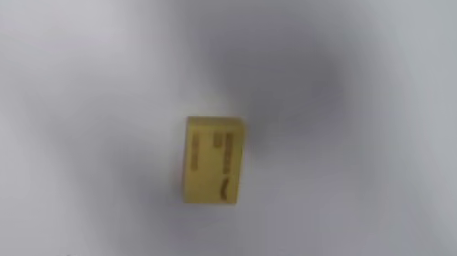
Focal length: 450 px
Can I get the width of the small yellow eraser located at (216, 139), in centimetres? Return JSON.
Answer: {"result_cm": 2.1}
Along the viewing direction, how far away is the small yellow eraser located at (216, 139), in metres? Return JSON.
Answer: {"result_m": 0.164}
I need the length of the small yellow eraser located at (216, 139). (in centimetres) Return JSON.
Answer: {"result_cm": 3.3}
